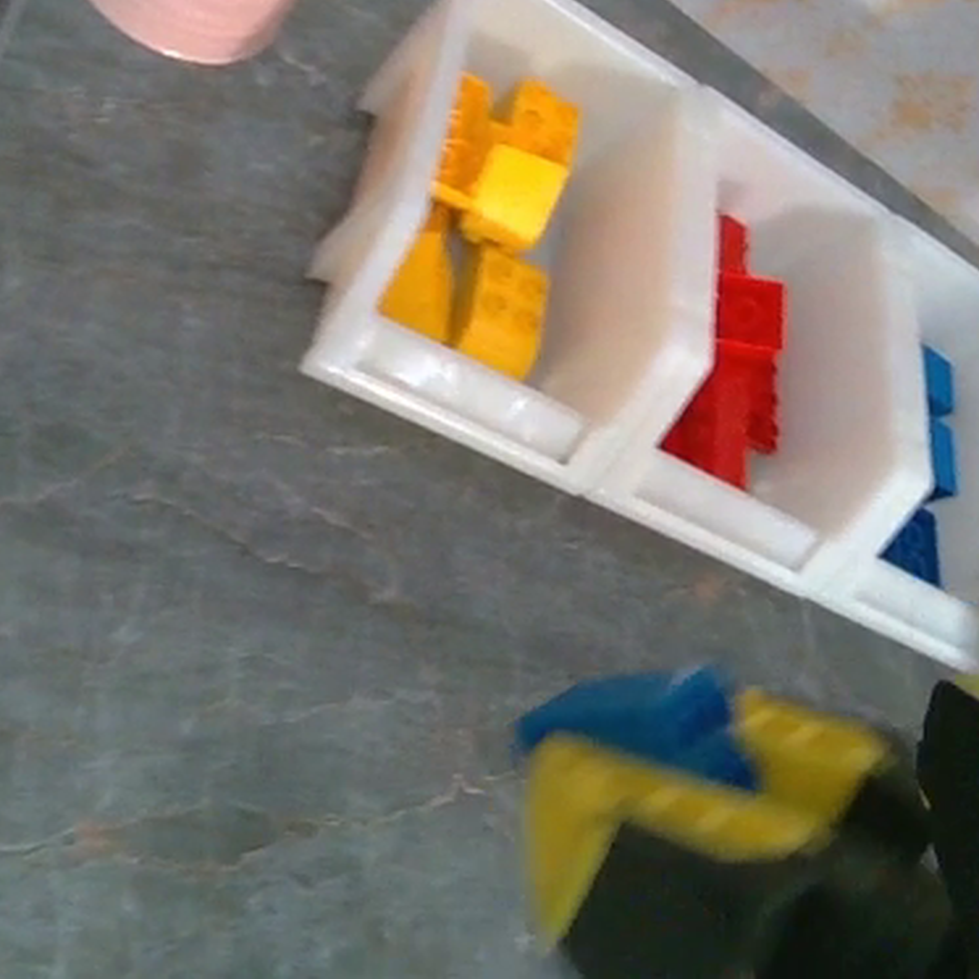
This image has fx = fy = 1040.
how far is the hand from the yellow lego located at (505, 290) at the finger tips
Measure in mm. Use a full sentence.
Answer: The distance from the fingertips to the yellow lego located at (505, 290) is 328 millimetres.
